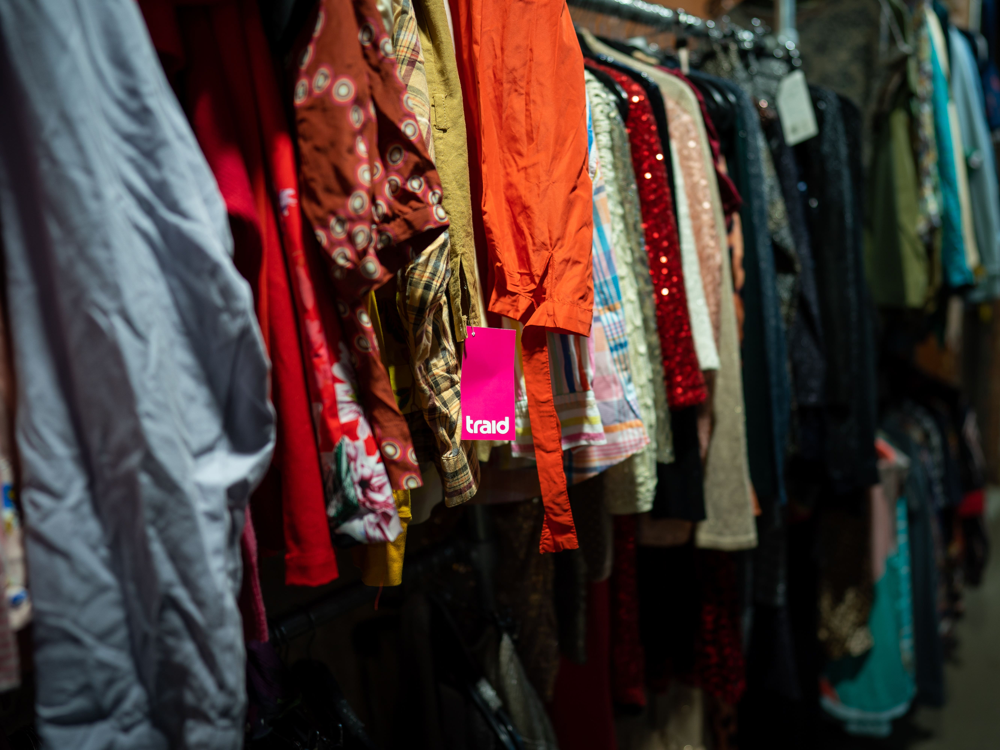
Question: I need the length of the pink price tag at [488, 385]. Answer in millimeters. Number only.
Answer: 119

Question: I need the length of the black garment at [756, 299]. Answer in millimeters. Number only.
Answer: 683

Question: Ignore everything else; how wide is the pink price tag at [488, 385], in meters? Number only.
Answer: 0.057

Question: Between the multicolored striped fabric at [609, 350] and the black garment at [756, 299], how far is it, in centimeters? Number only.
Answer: 36.6

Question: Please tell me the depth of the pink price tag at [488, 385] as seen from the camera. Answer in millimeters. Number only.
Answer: 897

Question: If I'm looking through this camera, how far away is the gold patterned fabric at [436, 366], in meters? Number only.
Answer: 0.833

